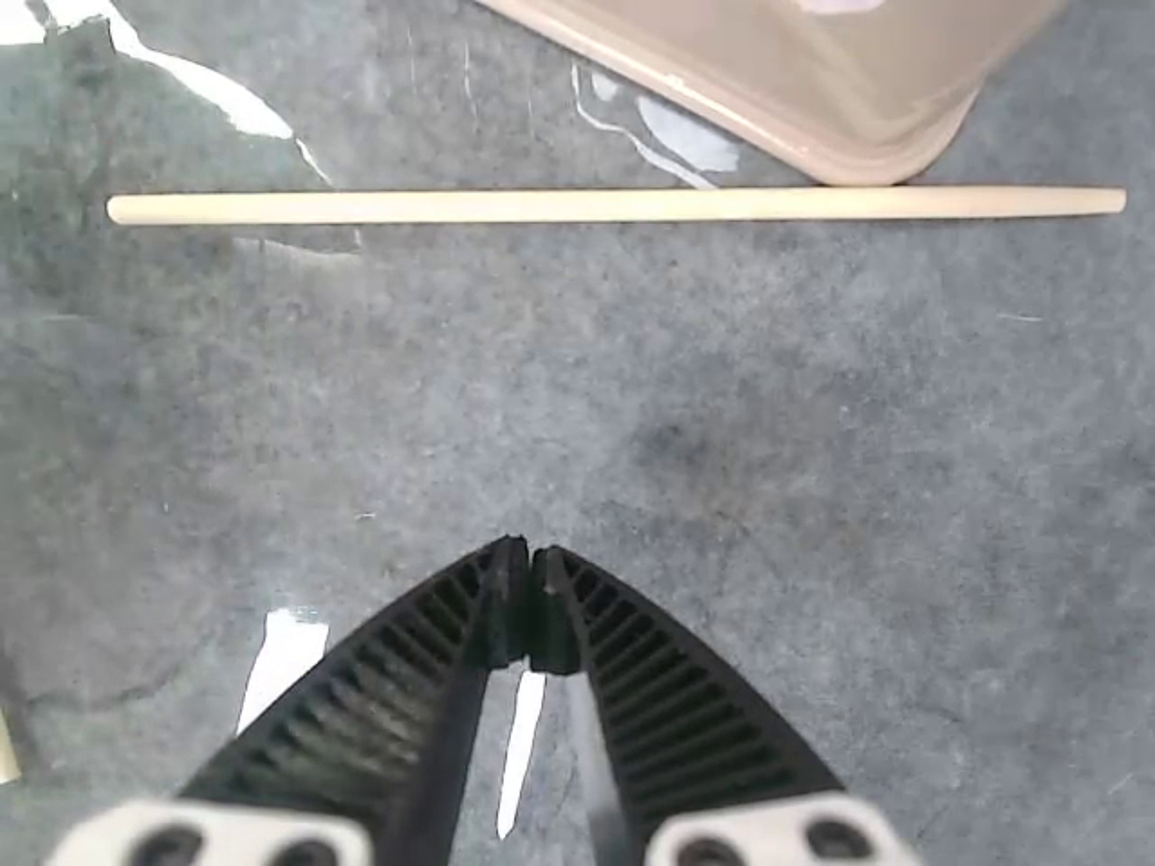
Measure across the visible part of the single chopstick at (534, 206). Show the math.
True span ≈ 19.9 cm
Edge pixels: (107, 210), (1125, 201)
Span in the image = √((1125 - 107)² + (210 - 201)²) = 1018 px
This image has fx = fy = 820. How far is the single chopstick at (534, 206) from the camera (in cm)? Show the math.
Distance from the camera = focal length · true span / span in the image = 820 · 19.9 / 1018 = 16.0 cm
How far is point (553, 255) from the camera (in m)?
0.162
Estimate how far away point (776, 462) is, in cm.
15.9
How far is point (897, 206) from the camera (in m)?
0.153
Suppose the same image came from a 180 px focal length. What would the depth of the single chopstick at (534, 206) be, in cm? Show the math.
Distance from the camera = focal length · true span / span in the image = 180 · 19.9 / 1018 = 3.5 cm
